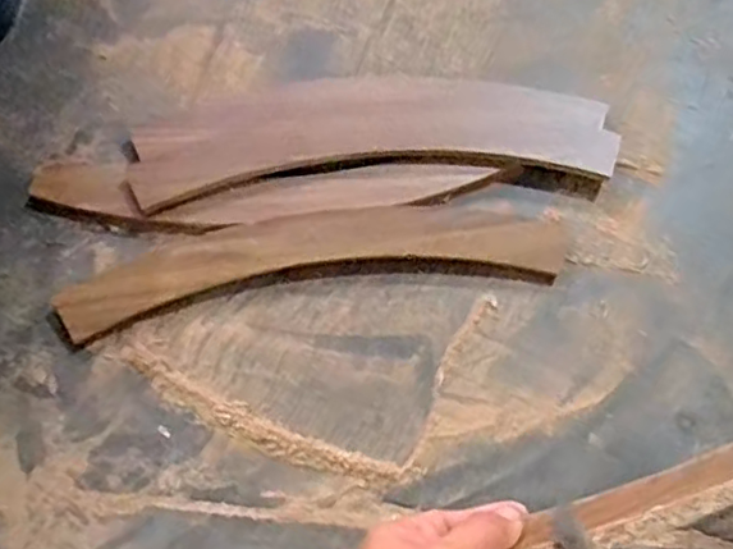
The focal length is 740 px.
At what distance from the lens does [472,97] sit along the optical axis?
71.5 centimetres

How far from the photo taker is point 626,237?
678 mm

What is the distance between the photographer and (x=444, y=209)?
678 millimetres

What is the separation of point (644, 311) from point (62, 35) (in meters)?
0.623

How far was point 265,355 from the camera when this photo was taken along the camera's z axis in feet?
2.101

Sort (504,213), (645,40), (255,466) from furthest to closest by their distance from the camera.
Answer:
1. (645,40)
2. (504,213)
3. (255,466)

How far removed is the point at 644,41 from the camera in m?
0.744

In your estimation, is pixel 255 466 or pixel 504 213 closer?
pixel 255 466

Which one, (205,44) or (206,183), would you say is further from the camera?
(205,44)

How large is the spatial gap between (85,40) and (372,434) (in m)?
0.489

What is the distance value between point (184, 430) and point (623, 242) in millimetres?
421

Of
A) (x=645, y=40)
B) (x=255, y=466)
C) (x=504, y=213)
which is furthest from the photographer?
(x=645, y=40)

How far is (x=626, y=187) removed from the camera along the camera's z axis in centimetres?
69.6

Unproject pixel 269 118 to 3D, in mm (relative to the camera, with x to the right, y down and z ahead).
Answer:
(-93, -149, 713)

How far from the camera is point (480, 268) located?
0.662m

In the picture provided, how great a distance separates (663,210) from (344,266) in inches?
11.86

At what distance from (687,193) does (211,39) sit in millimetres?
489

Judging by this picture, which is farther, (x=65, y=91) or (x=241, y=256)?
(x=65, y=91)

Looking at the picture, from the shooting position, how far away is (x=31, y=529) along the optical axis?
0.593 meters

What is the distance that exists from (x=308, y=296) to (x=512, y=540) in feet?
1.075

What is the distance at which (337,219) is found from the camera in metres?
0.670

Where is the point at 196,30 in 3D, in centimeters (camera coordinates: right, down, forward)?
(-17.4, -25.0, 76.4)

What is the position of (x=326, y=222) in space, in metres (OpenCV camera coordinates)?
(-0.036, -0.047, 0.668)
